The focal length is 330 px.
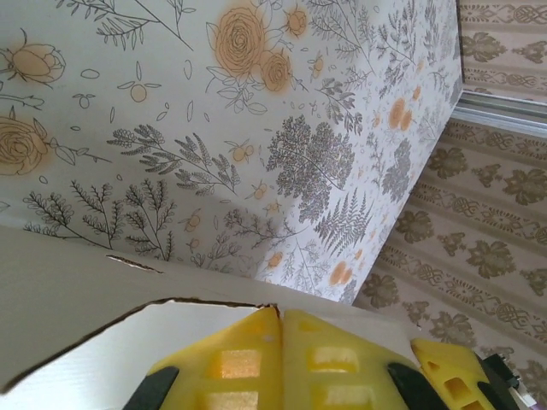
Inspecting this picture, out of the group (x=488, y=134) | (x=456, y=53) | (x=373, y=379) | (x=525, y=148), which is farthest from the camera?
(x=488, y=134)

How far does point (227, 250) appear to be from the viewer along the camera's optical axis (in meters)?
0.289

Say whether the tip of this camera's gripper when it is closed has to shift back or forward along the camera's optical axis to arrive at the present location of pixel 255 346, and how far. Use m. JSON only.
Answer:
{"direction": "back", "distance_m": 0.022}

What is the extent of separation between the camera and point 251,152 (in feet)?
0.867

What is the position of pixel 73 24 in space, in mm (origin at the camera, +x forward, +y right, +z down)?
(148, -91, -81)

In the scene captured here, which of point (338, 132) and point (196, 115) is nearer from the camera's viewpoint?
point (196, 115)

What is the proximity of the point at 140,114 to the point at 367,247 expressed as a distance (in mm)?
438

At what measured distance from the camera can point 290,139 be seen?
29.3 cm

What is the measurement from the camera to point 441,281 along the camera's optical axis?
59.0cm

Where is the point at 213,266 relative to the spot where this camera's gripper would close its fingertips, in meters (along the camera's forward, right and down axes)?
(0.189, -0.055, 0.017)

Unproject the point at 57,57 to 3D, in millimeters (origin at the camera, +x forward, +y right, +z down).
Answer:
(149, -99, -67)

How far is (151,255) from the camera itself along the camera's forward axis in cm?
23.1

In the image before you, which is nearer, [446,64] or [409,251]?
[446,64]

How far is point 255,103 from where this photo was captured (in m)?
0.247

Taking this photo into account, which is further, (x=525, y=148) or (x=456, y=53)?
(x=525, y=148)

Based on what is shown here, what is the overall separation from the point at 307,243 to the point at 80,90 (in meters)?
0.282

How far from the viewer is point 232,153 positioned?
0.817 ft

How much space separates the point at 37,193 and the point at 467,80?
26.67 inches

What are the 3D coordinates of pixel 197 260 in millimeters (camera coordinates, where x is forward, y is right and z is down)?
(266, -63, 44)

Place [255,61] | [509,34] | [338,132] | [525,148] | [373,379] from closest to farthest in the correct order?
[373,379], [255,61], [338,132], [509,34], [525,148]

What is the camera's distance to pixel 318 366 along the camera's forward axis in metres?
0.072

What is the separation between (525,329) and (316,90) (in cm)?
50.5

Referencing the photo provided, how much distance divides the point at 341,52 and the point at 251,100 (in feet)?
0.371

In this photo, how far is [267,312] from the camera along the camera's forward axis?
0.287 feet

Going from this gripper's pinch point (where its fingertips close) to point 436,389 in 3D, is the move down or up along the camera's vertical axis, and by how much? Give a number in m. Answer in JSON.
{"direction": "down", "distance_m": 0.069}

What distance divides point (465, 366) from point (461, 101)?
1.950ft

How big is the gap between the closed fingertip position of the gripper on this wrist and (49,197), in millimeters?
144
